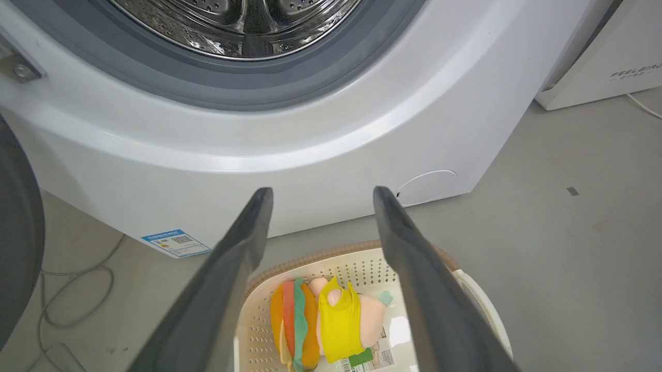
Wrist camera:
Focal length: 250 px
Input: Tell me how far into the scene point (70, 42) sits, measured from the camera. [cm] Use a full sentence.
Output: The depth of point (70, 42) is 18.9 cm.
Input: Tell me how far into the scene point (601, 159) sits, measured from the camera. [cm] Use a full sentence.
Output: The depth of point (601, 159) is 52.9 cm.
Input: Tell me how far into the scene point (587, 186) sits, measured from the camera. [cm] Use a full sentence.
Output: The depth of point (587, 186) is 50.1 cm.
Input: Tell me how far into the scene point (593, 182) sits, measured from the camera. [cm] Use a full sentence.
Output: The depth of point (593, 182) is 50.4 cm.
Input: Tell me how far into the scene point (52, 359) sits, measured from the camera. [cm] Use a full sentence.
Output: The depth of point (52, 359) is 44.4 cm.
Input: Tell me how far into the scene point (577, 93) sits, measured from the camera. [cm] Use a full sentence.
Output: The depth of point (577, 93) is 56.8 cm.
